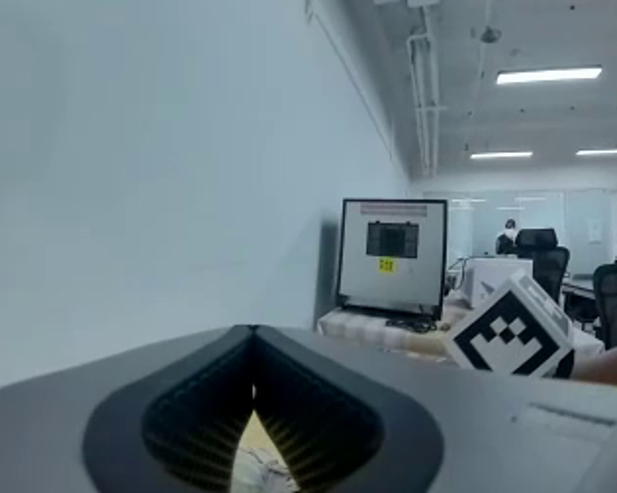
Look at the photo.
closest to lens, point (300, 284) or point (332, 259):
point (300, 284)
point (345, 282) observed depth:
4 feet
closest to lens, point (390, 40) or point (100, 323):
point (100, 323)
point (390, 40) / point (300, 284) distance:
11 feet
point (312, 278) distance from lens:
4 feet
